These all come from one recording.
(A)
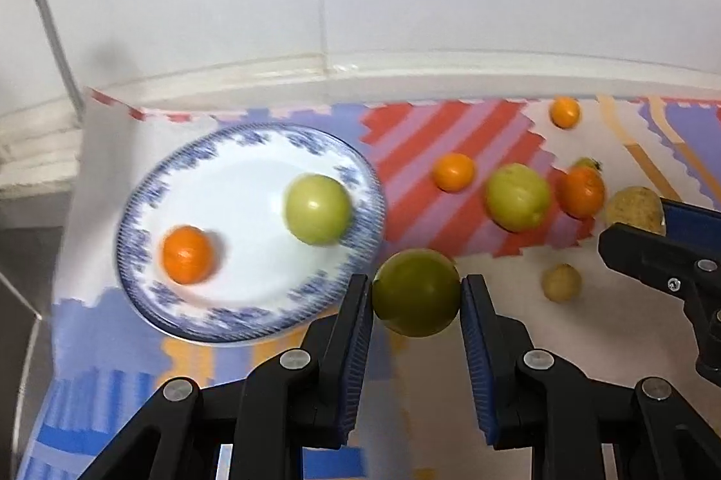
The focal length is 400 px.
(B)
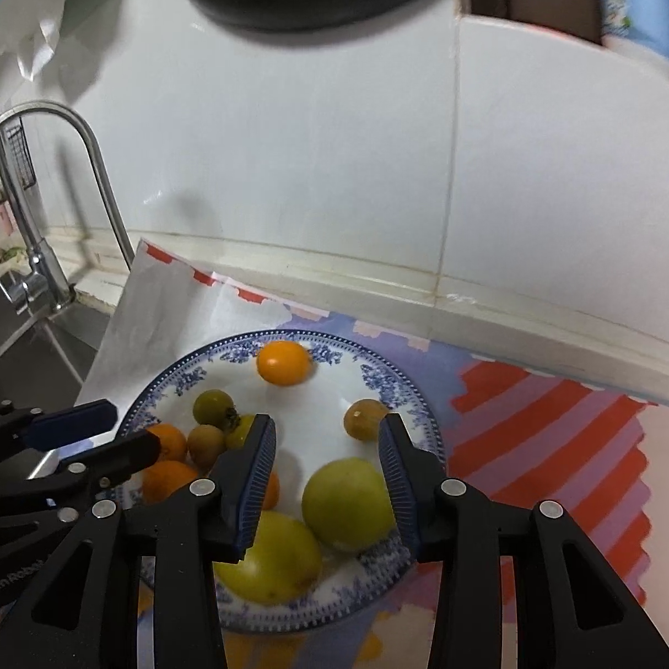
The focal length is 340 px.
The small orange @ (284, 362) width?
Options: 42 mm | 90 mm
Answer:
42 mm
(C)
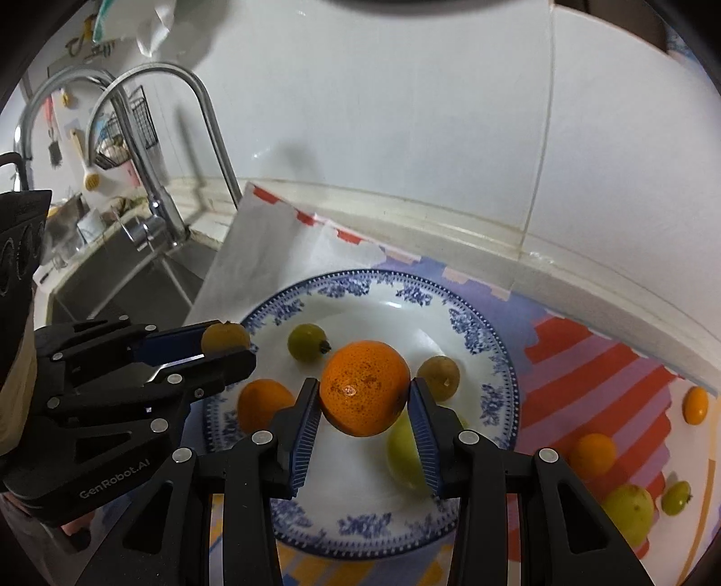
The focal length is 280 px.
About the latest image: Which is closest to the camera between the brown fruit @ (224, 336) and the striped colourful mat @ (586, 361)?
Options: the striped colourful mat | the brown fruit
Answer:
the brown fruit
